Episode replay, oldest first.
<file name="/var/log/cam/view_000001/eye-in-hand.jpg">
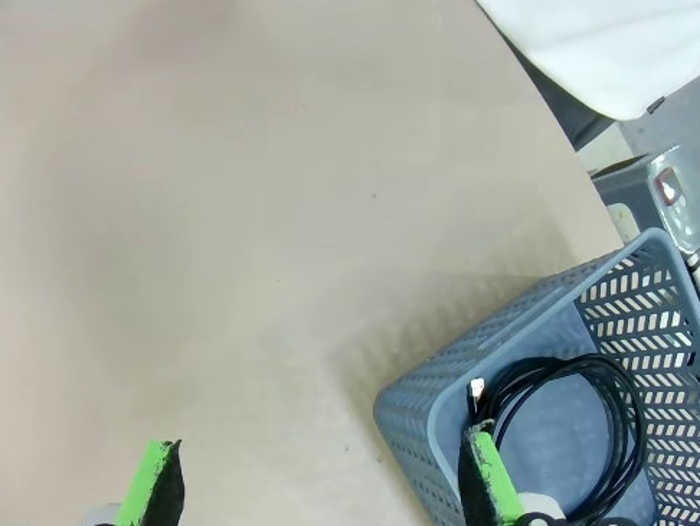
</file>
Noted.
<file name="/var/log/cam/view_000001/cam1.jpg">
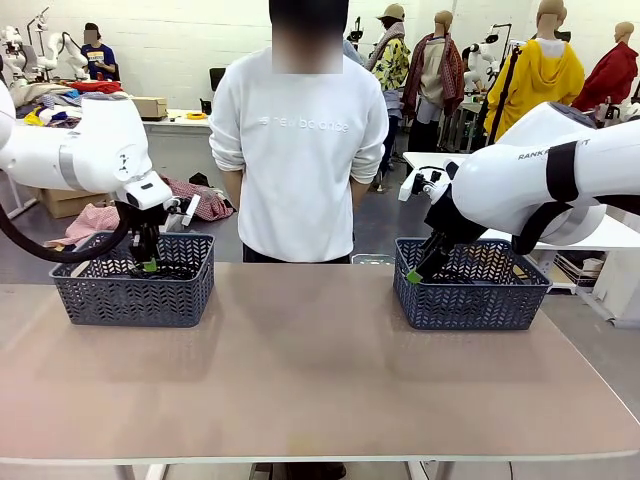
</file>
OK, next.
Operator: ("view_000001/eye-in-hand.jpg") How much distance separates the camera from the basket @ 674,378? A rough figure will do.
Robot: 346 millimeters
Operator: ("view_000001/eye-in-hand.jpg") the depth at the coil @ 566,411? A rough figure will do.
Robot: 402 millimeters
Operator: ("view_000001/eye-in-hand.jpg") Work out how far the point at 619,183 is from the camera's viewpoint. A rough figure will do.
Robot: 1175 millimeters
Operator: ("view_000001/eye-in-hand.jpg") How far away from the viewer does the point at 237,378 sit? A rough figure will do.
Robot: 342 millimeters
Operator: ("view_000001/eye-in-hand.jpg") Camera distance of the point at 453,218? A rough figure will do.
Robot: 407 millimeters
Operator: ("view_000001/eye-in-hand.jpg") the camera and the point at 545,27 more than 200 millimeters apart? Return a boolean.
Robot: True
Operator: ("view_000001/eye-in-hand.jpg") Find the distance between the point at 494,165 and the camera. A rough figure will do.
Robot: 427 millimeters
